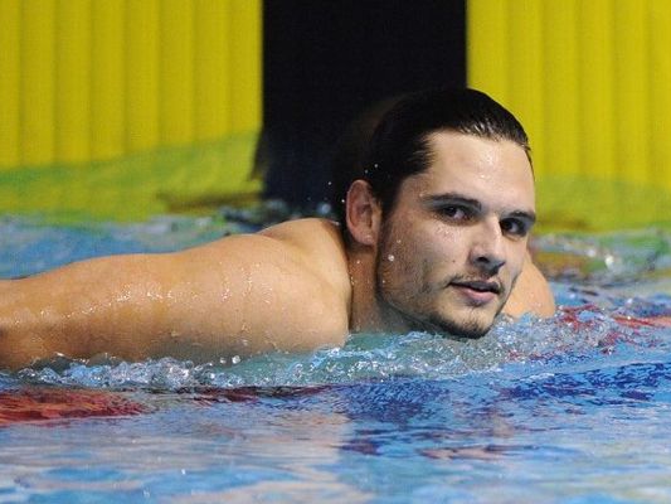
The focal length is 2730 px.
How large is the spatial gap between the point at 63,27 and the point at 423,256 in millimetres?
4641

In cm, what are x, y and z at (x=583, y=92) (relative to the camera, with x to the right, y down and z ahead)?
(87, -56, 957)

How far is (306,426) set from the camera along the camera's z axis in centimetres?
394

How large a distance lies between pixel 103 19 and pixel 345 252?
4.30 metres

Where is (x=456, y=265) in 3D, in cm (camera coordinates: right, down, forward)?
(23, 2, 510)

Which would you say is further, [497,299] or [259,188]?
[259,188]

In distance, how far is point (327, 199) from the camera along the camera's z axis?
9211mm

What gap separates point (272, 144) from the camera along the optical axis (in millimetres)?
9578

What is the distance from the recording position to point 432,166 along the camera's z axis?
17.4 feet

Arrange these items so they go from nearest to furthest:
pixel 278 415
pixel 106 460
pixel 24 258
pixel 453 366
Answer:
pixel 106 460
pixel 278 415
pixel 453 366
pixel 24 258

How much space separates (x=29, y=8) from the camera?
9708 millimetres

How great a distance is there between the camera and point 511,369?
200 inches

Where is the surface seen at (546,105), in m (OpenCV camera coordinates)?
(0.74, -0.51, 9.55)

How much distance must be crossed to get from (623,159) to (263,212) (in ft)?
4.40

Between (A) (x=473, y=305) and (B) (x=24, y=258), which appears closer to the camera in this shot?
(A) (x=473, y=305)

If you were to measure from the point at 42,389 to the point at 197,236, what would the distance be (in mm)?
4240

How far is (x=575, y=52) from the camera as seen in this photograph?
9.64 meters

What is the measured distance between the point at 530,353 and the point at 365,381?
0.75 m

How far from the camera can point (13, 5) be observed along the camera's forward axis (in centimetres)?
974

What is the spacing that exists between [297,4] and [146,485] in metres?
6.84

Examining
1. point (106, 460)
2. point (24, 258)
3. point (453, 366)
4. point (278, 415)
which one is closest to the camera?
point (106, 460)

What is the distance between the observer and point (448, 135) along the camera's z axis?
5.37m

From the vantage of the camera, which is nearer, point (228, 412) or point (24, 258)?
point (228, 412)
